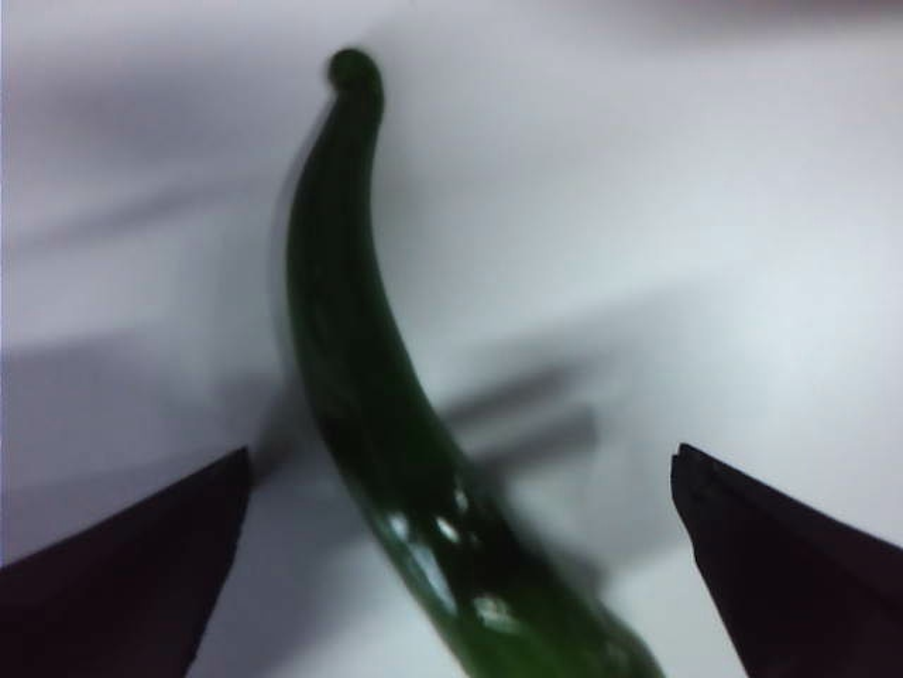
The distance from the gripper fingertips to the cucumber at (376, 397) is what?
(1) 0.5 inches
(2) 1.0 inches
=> 2
